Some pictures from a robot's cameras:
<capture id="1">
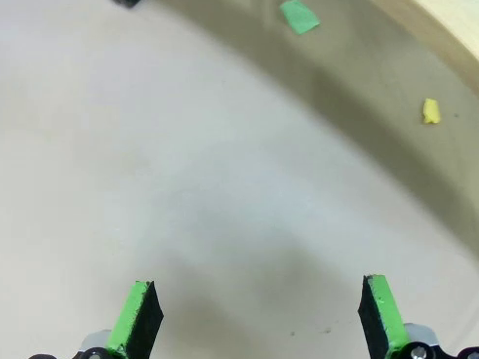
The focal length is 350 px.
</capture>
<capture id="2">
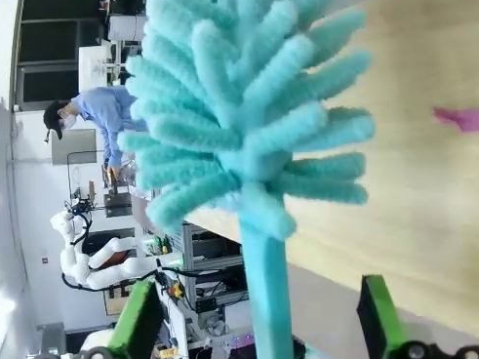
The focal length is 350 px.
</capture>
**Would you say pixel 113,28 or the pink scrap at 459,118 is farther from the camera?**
pixel 113,28

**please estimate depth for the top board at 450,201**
approx. 6.5 in

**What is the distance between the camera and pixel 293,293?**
approx. 35.9 in

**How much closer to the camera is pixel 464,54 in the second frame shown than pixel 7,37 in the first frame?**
3.6 in

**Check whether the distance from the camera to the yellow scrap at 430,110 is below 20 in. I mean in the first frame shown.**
yep

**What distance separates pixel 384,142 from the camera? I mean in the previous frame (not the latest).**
approx. 10.1 in

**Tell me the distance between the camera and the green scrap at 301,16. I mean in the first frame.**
approx. 10.3 in

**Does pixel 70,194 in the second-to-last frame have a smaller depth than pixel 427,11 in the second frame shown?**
nope

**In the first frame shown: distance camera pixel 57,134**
approx. 9.3 in

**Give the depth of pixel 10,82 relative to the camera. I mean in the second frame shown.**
approx. 188.4 in

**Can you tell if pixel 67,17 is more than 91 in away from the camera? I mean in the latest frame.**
yep

